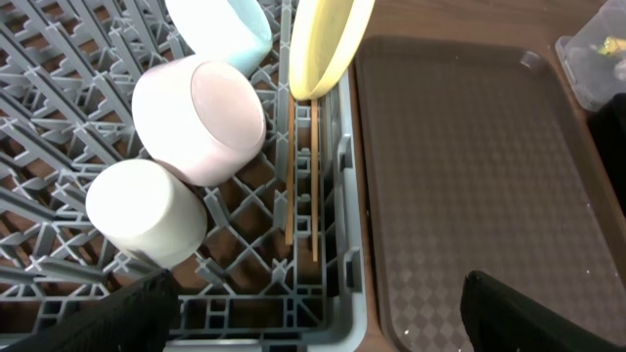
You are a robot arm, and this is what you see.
**Question:** In gripper-forward terms, how far away is the dish rack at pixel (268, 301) from the tips? Round it. Answer in a sentence.
**Answer:** The remaining forward travel before the fingers are even with the dish rack is 0.14 meters.

**Question:** How much higher or lower than the tool line is the dish rack, as seen by the wrist camera? Round it. Answer in a sentence.
**Answer:** In the eye-in-hand camera, the up/down gap between the gripper's aim and the dish rack is 0.16 meters down.

**Question:** In this picture, the dish rack is left of the gripper or right? Answer in a sentence.
**Answer:** Relative to my fingers, the dish rack is on my left.

